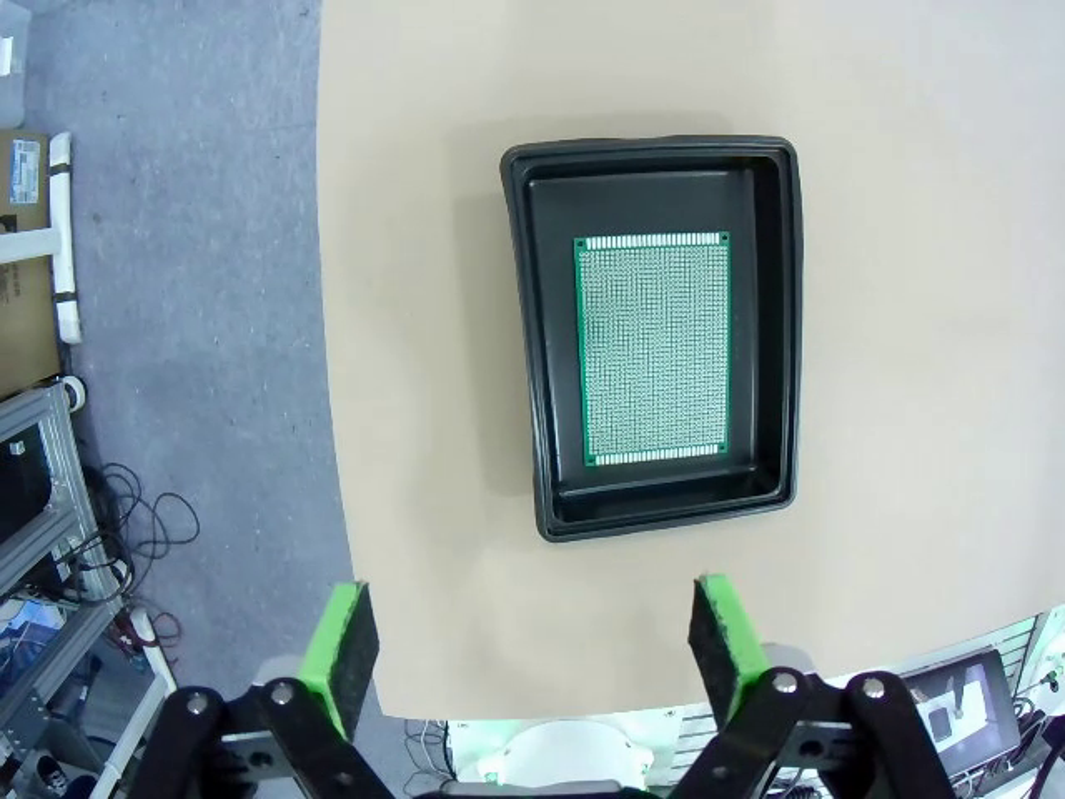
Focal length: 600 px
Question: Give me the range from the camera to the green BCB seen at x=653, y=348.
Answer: 11.8 inches.

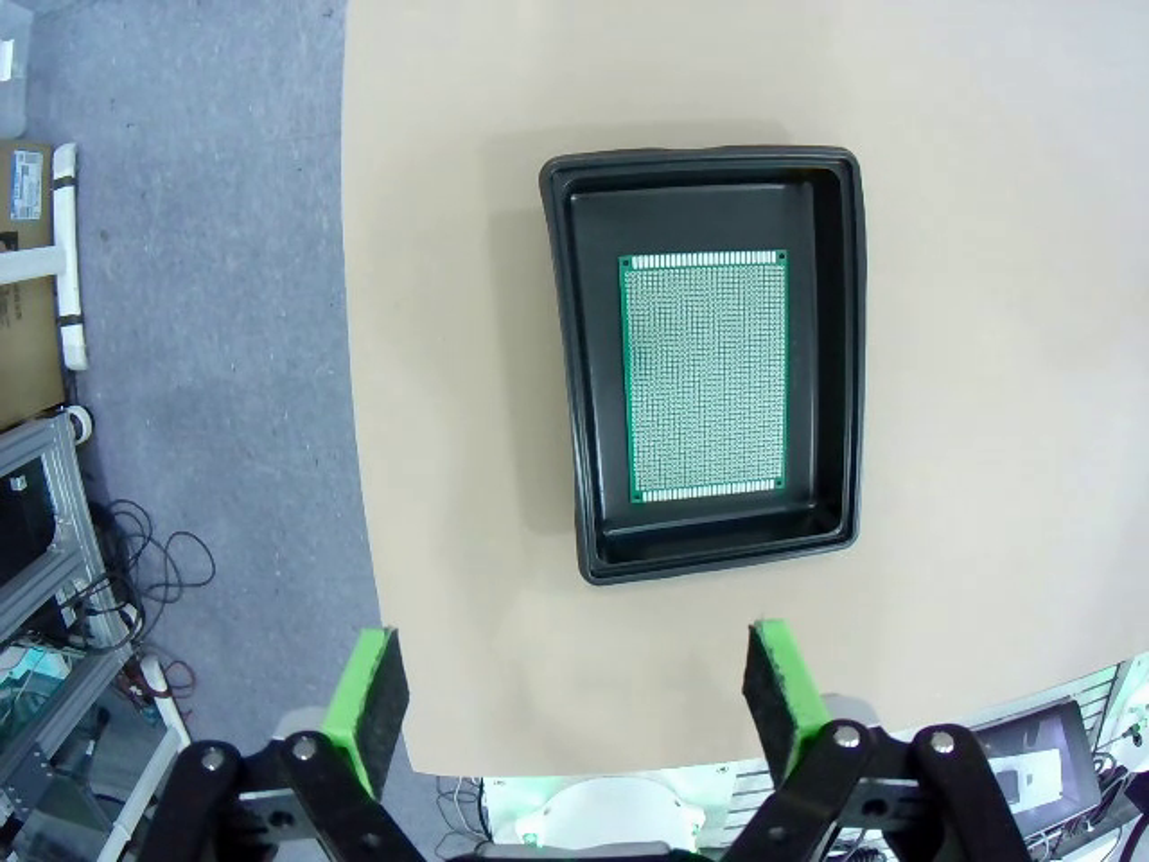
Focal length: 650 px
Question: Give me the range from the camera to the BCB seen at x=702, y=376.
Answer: 11.8 inches.

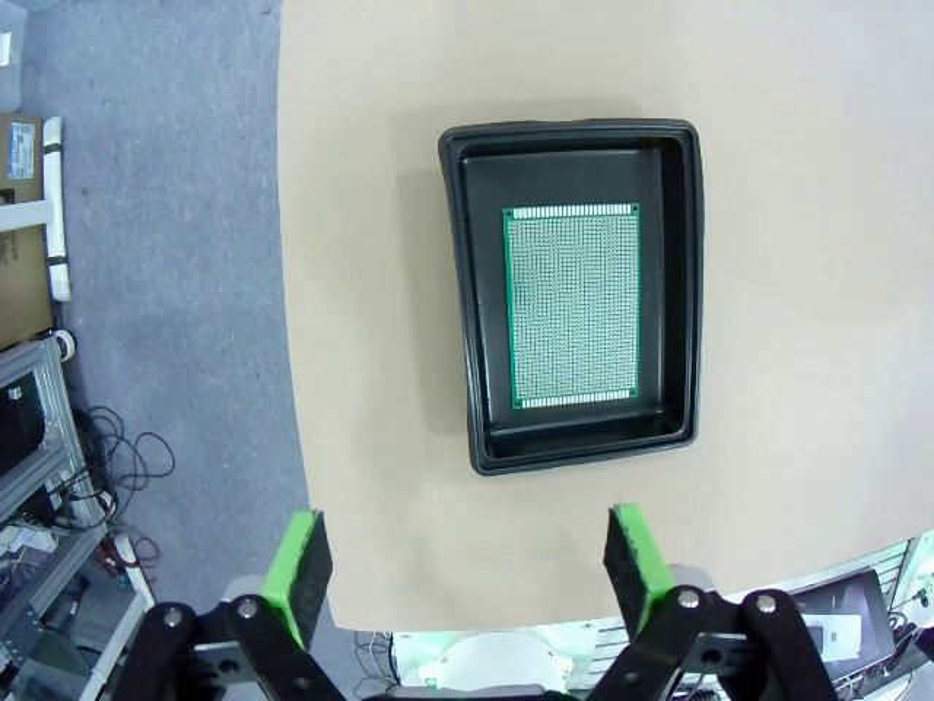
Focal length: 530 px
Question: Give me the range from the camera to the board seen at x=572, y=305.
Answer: 11.8 inches.

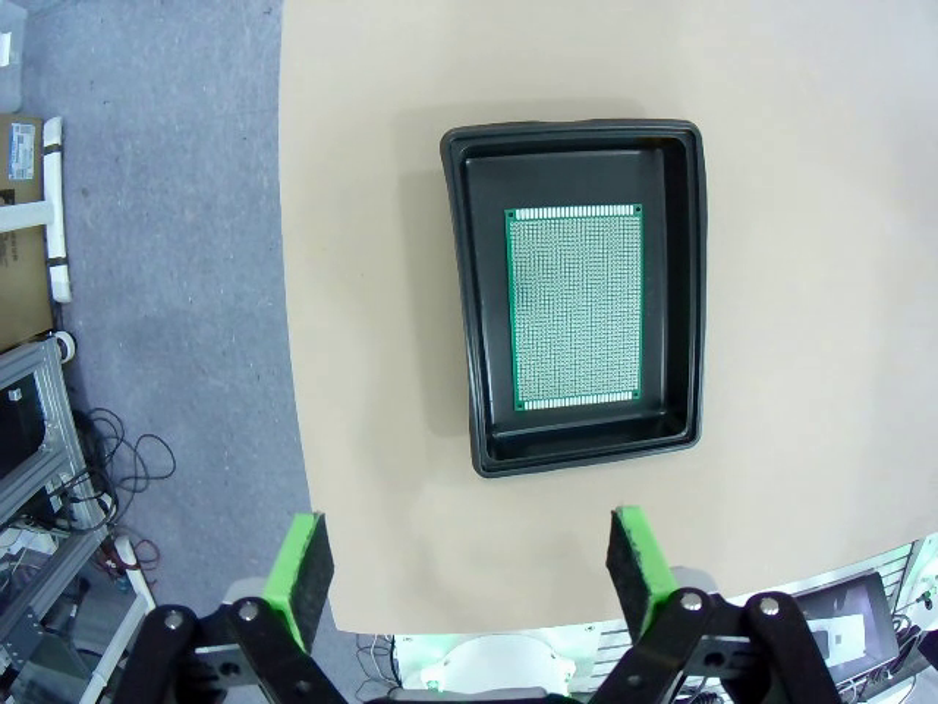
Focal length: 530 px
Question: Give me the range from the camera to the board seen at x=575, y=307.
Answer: 11.8 inches.

